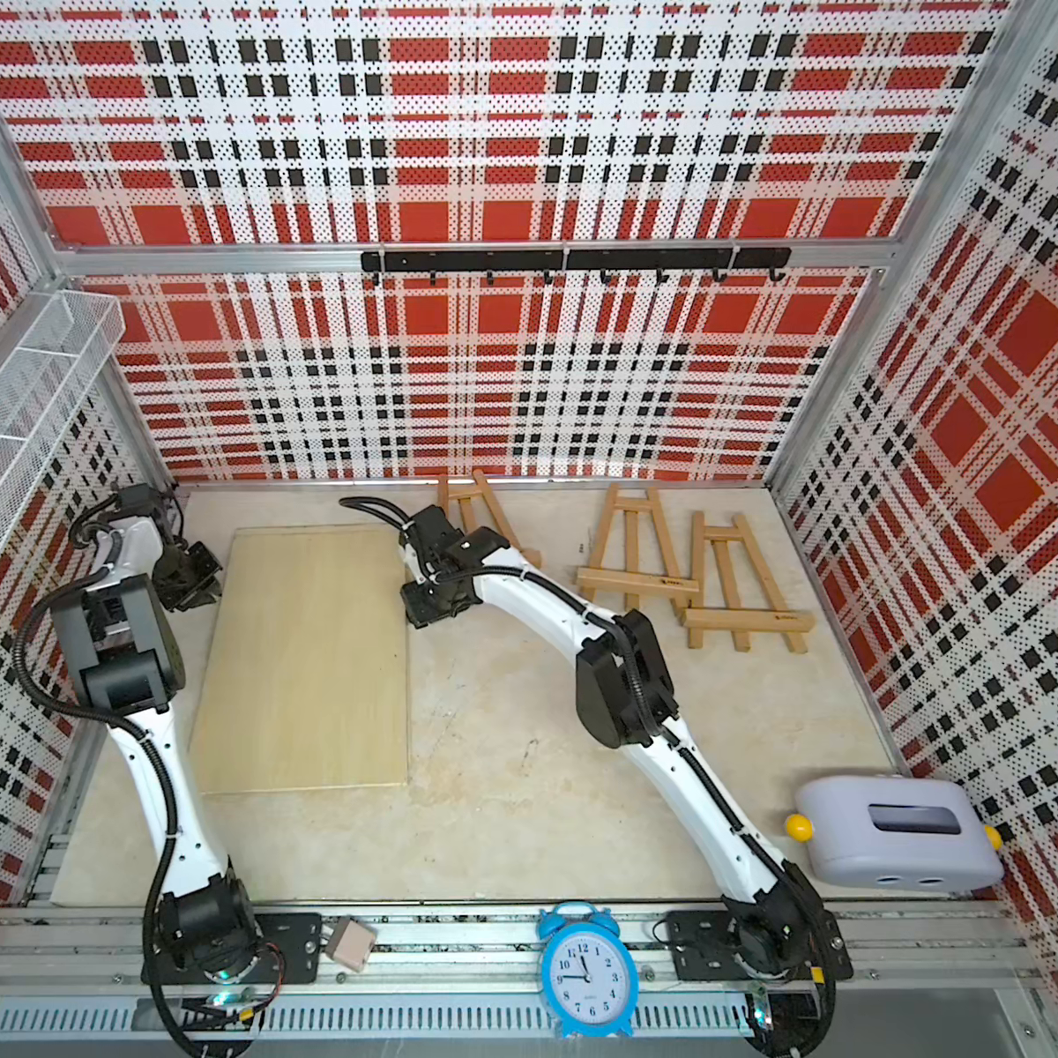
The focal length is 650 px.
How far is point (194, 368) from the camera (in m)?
1.073
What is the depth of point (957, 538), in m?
0.837
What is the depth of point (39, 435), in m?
0.720
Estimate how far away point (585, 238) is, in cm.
91.3
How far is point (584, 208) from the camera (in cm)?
87.8
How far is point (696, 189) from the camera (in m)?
0.862
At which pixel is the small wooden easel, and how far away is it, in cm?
(797, 625), 98.8 cm
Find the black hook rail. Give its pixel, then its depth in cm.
(721, 263), 90.0 cm
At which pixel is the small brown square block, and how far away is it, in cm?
(350, 942), 73.8 cm
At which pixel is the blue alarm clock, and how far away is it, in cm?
(590, 969), 71.2 cm
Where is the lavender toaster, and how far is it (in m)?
(870, 833), 0.744 m
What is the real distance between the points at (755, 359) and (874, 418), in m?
0.202
